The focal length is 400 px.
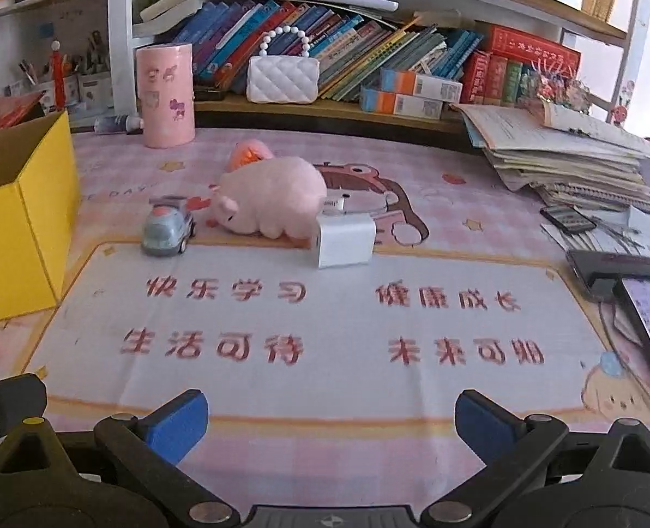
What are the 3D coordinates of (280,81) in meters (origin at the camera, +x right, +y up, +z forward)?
(-0.079, 0.322, 0.663)

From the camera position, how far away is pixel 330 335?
1.004ft

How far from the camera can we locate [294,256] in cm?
38.3

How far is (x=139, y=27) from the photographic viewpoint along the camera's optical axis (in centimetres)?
60.5

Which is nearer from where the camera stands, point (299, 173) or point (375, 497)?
point (375, 497)

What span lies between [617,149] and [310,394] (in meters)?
0.573

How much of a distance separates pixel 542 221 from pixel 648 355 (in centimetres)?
25.4

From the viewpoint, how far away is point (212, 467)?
0.688ft

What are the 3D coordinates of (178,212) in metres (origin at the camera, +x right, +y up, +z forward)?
(-0.137, 0.050, 0.365)

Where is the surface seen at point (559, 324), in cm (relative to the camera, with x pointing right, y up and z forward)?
(22.2, -5.4, 33.8)

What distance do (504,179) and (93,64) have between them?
906mm

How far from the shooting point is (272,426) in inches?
9.35

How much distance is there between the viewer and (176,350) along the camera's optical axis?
0.912 feet

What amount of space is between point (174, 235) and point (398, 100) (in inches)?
19.97

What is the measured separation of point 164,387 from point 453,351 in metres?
0.216

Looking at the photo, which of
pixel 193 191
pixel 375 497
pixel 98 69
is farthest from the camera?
pixel 98 69

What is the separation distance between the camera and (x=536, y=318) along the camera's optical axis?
342mm

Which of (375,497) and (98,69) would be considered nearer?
(375,497)

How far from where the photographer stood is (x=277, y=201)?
36.7 centimetres

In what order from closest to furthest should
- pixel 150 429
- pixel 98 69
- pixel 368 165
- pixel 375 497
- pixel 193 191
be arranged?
pixel 150 429, pixel 375 497, pixel 193 191, pixel 368 165, pixel 98 69

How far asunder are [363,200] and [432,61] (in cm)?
40.8

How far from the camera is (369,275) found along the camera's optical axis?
37.0 cm

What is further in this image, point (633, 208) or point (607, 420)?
point (633, 208)
